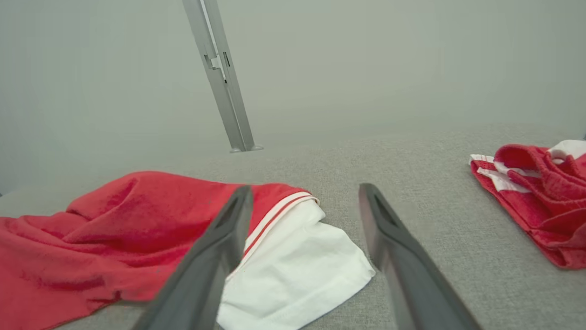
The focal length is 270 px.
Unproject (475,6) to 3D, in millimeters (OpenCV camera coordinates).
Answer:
(406, -354, 578)

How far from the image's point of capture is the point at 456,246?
220 millimetres

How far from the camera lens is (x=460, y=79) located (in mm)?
655

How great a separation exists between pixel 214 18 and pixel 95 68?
14.68 inches

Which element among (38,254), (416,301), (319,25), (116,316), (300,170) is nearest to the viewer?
(416,301)

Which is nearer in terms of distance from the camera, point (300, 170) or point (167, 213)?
point (167, 213)

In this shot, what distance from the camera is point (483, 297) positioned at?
18.2 cm

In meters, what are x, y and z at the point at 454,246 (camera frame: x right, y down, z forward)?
(0.138, 0.069, 0.221)

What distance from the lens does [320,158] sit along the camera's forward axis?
39.8cm

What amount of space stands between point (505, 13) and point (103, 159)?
118.4 centimetres

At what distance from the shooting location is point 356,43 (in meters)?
0.639

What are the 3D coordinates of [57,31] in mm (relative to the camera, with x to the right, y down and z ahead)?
(-617, -351, 681)

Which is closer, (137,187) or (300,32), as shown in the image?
(137,187)

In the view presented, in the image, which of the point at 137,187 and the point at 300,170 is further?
the point at 300,170

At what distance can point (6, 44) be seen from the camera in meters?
0.707

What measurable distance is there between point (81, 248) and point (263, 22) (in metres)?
0.586

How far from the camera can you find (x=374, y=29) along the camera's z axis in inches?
24.43

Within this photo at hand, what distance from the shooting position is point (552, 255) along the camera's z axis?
194 millimetres

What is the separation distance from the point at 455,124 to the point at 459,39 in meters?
0.213

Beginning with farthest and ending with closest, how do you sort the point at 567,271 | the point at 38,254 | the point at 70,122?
1. the point at 70,122
2. the point at 38,254
3. the point at 567,271

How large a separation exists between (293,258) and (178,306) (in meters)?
0.159

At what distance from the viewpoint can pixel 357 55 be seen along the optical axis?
2.134 feet

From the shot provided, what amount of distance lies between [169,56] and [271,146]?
0.357m
